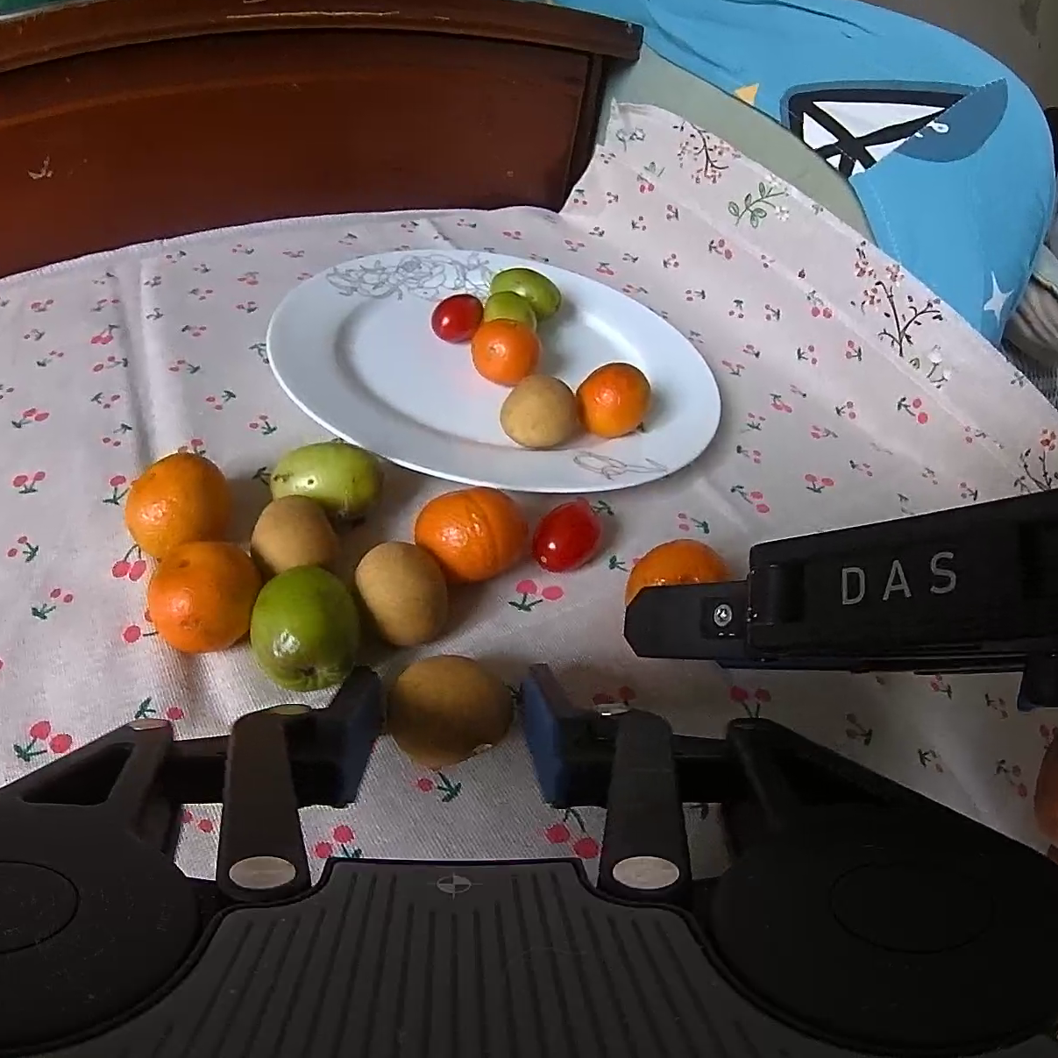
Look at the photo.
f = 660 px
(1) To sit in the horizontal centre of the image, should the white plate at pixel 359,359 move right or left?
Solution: right
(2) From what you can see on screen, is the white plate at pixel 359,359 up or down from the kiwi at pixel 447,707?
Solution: up
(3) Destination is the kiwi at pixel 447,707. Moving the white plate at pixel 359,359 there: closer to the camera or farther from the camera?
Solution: closer
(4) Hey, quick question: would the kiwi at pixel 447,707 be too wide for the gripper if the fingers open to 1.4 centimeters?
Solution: Yes
